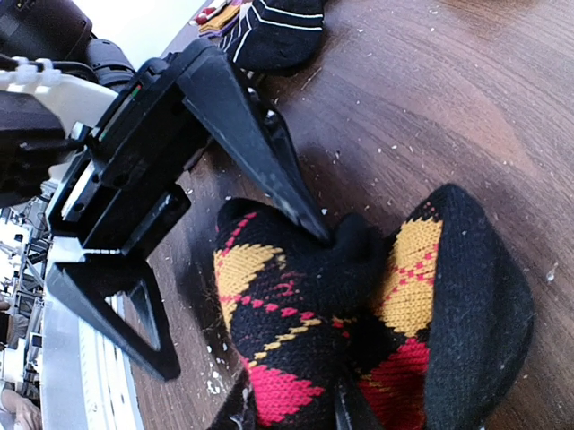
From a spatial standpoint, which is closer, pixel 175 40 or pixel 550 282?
pixel 550 282

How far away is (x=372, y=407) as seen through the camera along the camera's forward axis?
0.242 ft

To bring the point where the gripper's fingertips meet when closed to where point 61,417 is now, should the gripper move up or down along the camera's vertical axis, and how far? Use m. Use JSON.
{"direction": "down", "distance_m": 0.260}

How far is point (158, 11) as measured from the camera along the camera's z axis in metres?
0.500

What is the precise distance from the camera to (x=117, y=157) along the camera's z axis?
10.4cm

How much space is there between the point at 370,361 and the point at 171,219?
126 millimetres

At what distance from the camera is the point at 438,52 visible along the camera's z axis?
12.0 centimetres

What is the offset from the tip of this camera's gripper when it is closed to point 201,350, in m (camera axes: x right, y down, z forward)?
(-0.052, 0.022, 0.061)

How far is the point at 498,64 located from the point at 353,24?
100 mm

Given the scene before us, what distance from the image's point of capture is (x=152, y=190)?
14.3cm

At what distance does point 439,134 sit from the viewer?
10.9 cm

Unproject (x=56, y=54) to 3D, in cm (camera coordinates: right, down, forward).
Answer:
(-12.2, -8.2, 11.0)

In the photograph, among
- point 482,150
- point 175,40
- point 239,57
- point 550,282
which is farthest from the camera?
point 175,40

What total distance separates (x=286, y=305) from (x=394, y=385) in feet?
0.131

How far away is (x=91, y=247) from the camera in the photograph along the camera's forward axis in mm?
137

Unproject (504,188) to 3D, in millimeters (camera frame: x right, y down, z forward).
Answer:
(72, -8, 86)

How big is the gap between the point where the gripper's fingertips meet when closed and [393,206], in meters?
0.071

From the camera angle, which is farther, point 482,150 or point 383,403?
point 482,150

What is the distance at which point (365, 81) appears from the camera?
14.3 centimetres

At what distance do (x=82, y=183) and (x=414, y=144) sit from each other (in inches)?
5.74

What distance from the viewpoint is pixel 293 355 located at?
0.223 ft

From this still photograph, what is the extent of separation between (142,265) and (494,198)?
0.178m

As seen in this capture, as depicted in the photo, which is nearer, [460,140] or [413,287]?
[413,287]

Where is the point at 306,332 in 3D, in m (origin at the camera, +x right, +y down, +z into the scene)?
(0.004, 0.030, 0.071)

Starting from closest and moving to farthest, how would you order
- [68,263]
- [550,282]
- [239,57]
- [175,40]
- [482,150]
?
[550,282]
[482,150]
[68,263]
[239,57]
[175,40]

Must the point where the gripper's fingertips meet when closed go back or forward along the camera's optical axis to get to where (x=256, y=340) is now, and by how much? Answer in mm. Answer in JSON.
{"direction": "back", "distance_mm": 19}

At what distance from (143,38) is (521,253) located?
2.305ft
